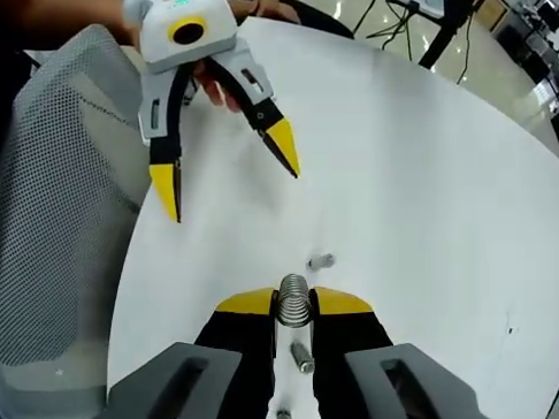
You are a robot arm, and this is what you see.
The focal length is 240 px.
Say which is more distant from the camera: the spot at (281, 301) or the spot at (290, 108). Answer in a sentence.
The spot at (290, 108) is the more distant one.
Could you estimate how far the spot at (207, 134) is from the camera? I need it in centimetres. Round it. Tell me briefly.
28 cm or so.
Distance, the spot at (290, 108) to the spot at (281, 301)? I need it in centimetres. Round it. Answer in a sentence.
My estimate is 26 cm.
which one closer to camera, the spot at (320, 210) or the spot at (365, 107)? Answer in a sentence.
The spot at (320, 210) sits closer.
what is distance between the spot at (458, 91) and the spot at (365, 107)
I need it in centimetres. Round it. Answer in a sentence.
It comes to 27 cm.
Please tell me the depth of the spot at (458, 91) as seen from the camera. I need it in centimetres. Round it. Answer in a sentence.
I'd estimate 36 cm.
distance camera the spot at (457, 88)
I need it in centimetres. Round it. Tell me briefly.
Roughly 36 cm.
